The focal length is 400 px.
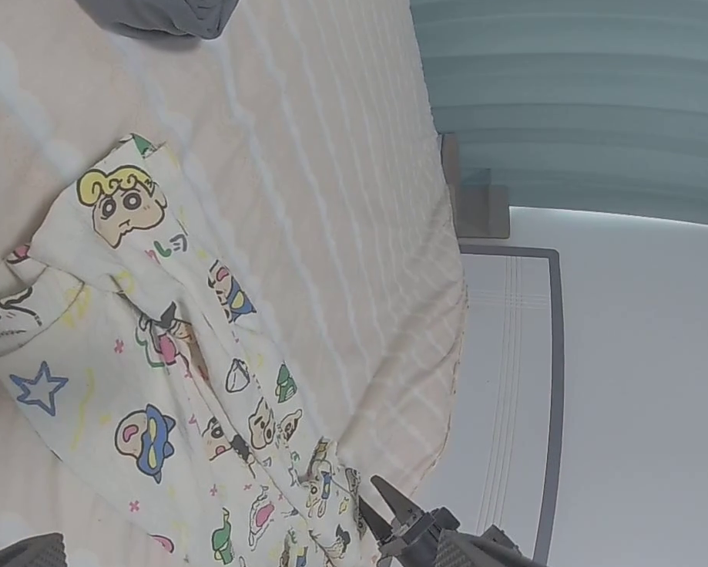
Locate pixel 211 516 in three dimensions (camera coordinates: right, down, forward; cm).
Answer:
(-9.4, 16.3, 23.6)

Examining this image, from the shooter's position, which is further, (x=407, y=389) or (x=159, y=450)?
(x=407, y=389)

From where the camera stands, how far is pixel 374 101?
65.5 centimetres

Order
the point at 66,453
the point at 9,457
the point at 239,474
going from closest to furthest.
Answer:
the point at 9,457
the point at 66,453
the point at 239,474

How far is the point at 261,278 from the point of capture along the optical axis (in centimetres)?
32.7

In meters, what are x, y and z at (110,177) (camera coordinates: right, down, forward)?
(-0.104, -0.050, 0.153)

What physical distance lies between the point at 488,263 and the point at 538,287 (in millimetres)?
223

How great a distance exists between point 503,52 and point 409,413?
1.310m

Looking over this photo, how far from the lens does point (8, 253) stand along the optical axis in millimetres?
128

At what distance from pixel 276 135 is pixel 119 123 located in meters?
0.176

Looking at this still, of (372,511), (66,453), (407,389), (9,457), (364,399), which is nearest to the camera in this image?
(9,457)

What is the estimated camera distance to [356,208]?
1.841 ft

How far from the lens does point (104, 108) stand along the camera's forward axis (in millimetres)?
175

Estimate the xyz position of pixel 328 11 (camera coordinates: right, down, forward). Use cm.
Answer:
(-1.6, -35.0, 47.4)

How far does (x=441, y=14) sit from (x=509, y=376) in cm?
125.5

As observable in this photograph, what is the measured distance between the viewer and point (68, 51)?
0.152 meters

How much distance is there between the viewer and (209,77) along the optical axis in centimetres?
25.5

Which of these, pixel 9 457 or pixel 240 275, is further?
pixel 240 275

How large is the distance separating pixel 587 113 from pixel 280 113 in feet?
5.183

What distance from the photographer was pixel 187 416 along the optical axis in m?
0.223

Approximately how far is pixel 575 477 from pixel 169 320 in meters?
1.284

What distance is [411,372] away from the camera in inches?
34.42

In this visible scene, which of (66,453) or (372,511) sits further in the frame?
(372,511)
